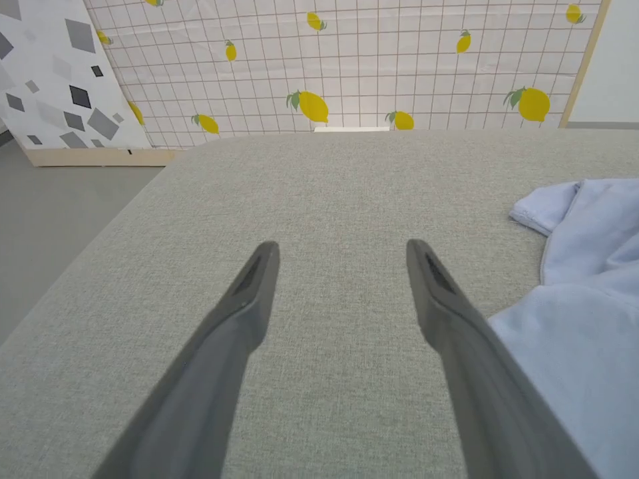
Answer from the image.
(1) In the actual world, point <172, 209> is how far from point <297, 167>?
Solution: around 13.9 cm
(2) depth from camera for point <172, 209>
Solution: around 34.2 cm
(3) At what distance from the camera does point <566, 93> appear?
Solution: around 78.1 cm
(4) Measure the straight-line distance from point <566, 93> to point <210, 406>.
Solution: around 105.2 cm
